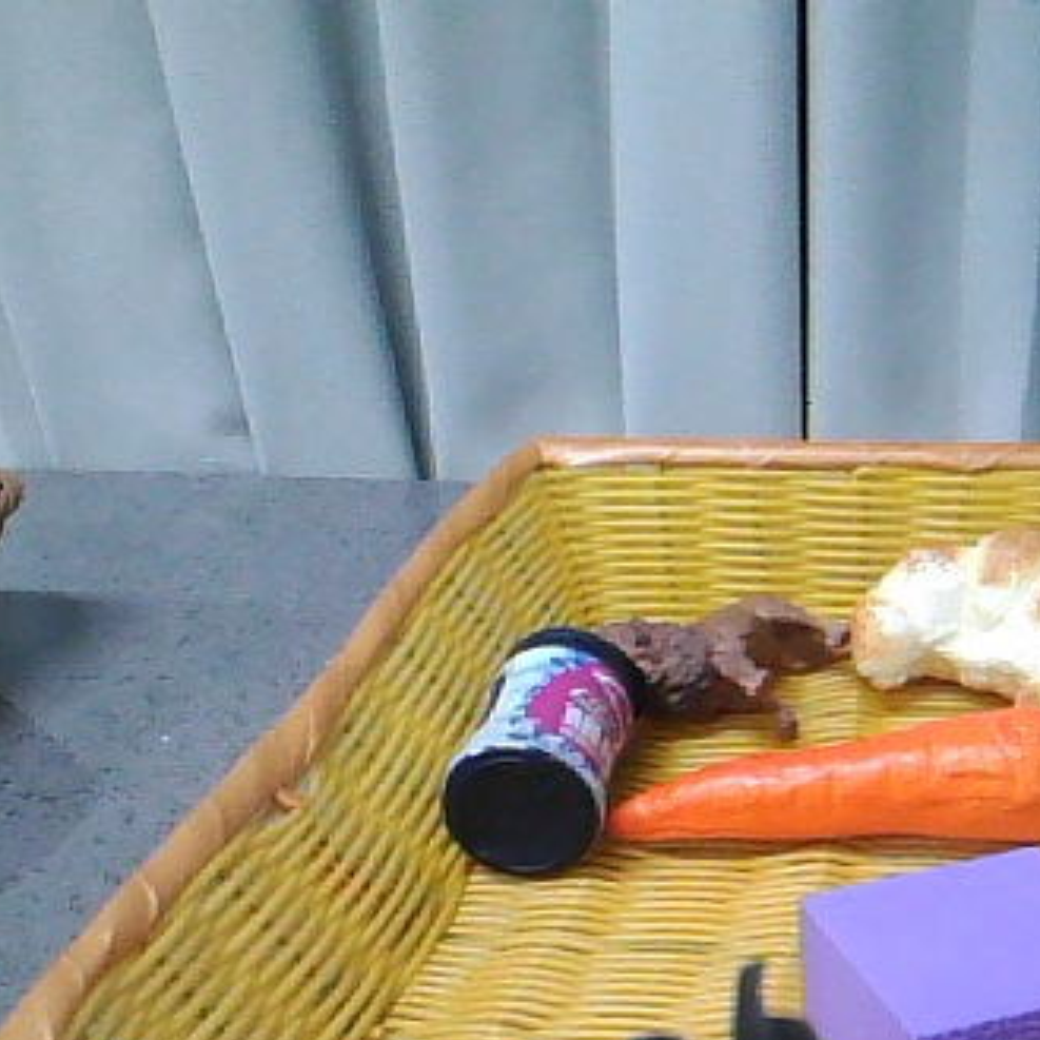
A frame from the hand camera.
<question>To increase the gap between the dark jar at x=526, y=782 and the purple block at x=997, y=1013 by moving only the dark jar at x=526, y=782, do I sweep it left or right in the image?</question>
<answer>Left</answer>
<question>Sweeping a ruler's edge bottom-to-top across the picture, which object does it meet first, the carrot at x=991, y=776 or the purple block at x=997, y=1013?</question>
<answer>The purple block</answer>
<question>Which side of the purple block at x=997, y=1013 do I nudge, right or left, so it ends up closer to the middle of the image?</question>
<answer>Right</answer>
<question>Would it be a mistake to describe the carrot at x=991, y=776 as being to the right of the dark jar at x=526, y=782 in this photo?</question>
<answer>No</answer>
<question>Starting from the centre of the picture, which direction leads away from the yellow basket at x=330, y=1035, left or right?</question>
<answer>Right</answer>
